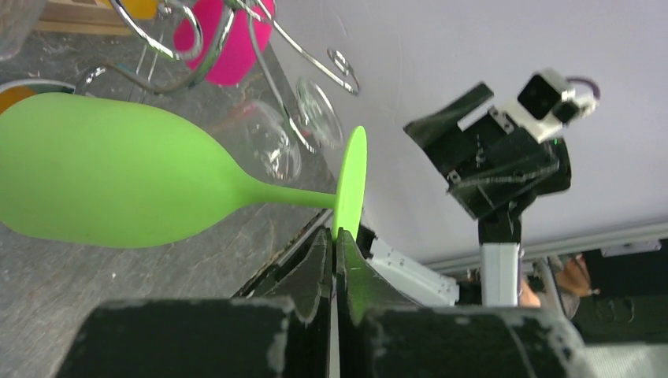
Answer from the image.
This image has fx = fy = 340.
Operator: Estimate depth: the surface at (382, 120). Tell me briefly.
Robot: The surface at (382, 120) has a depth from the camera of 84.1 cm.
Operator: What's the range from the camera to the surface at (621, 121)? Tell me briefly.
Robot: The camera is separated from the surface at (621, 121) by 67.2 cm.
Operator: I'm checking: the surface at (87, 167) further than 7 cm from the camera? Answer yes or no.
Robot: yes
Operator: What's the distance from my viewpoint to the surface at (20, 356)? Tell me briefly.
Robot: The depth of the surface at (20, 356) is 32.0 cm.
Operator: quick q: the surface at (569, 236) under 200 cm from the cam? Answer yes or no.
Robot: yes
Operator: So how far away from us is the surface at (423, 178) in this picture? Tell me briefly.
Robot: In this image, the depth of the surface at (423, 178) is roughly 86.5 cm.
